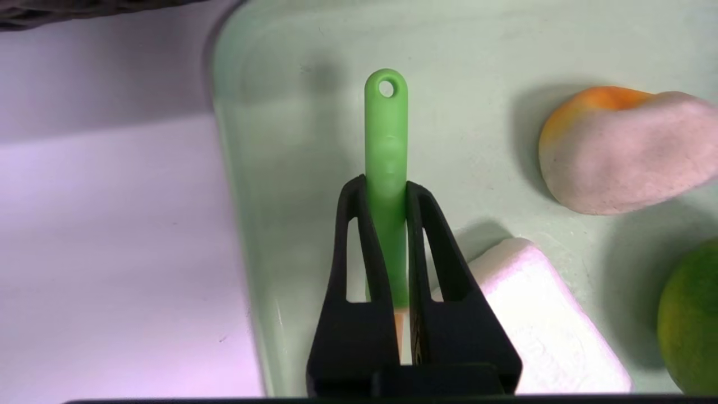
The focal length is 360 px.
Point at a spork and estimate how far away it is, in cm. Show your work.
Location: (386, 129)
Edge pixels: (366, 188), (405, 188)
Span in the image = 405 - 366 = 39 px
Physical span ≈ 1.5 cm
Distance = focal length * physical span / span in the image = 360 * 1.5 / 39 = 13.8 cm
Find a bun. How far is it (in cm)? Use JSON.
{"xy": [622, 148], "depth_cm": 12.9}
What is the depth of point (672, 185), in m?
0.128
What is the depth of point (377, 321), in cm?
9.3
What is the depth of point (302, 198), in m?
0.168
